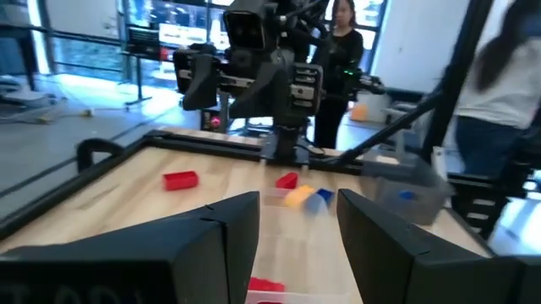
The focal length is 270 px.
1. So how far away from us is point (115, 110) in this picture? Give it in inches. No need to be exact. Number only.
149
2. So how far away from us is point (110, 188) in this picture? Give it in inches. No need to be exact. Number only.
20
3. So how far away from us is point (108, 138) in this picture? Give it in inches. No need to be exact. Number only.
113
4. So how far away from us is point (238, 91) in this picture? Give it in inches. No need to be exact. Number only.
13
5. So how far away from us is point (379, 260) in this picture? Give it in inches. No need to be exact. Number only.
3
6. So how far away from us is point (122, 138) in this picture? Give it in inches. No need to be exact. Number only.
117
